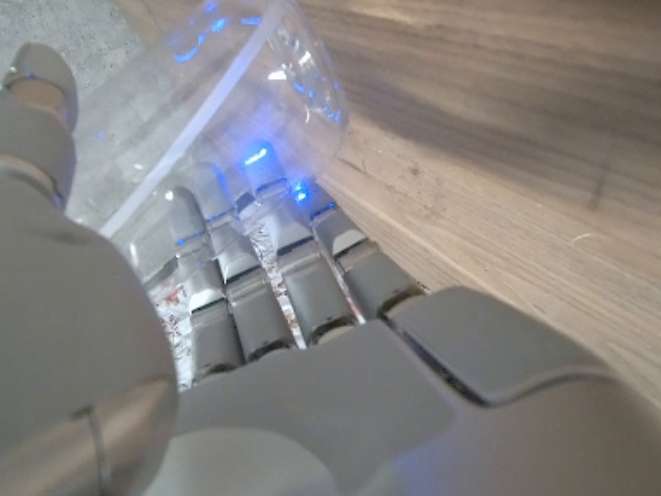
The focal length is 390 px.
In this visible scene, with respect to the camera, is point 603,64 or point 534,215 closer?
point 603,64

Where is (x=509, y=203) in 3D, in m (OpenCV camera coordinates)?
(0.077, -0.018, 0.190)

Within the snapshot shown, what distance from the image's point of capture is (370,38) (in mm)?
185

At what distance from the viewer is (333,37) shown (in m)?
0.205

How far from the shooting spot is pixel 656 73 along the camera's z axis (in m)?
0.113

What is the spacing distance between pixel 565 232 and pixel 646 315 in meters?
0.041

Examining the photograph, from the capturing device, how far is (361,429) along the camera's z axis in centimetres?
6.3

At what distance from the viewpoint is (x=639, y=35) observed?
0.110 metres

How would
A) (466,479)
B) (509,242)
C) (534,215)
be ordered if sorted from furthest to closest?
(509,242), (534,215), (466,479)

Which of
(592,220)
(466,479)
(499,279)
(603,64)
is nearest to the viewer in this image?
(466,479)

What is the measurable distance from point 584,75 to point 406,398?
0.108 meters

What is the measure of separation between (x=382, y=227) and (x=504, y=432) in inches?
10.97

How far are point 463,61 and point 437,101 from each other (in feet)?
0.084

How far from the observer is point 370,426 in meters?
0.063

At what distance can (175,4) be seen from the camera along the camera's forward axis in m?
0.373

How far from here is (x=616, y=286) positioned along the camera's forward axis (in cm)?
17.5

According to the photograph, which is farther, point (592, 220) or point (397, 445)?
point (592, 220)

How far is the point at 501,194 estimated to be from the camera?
19.0 cm

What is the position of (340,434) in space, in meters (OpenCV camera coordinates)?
(0.001, 0.027, 0.062)

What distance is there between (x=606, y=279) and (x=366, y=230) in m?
0.213

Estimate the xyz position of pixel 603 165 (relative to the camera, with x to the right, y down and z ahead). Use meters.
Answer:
(0.085, -0.024, 0.142)

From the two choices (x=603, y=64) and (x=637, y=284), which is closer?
(x=603, y=64)

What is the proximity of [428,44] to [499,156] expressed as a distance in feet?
0.166
